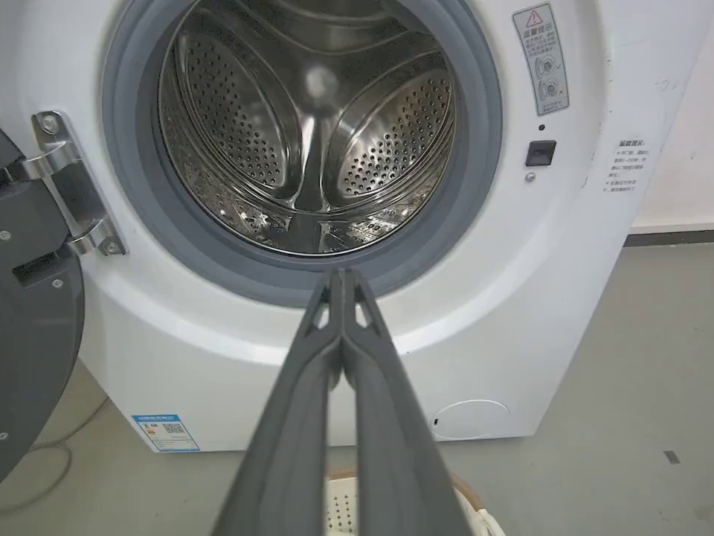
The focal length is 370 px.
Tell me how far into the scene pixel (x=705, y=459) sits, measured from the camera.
Approx. 55.5 centimeters.
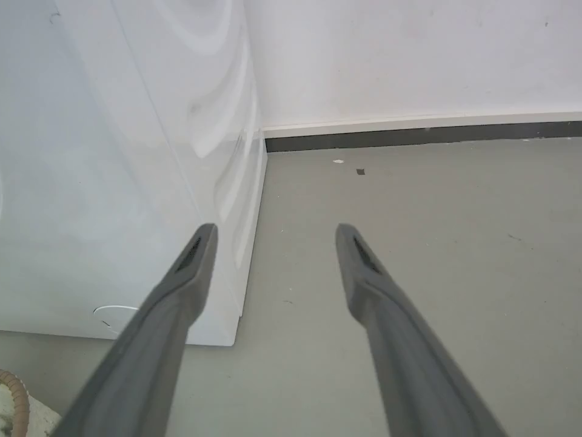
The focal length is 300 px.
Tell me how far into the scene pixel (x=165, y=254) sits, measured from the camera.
Approx. 25.5 centimeters.
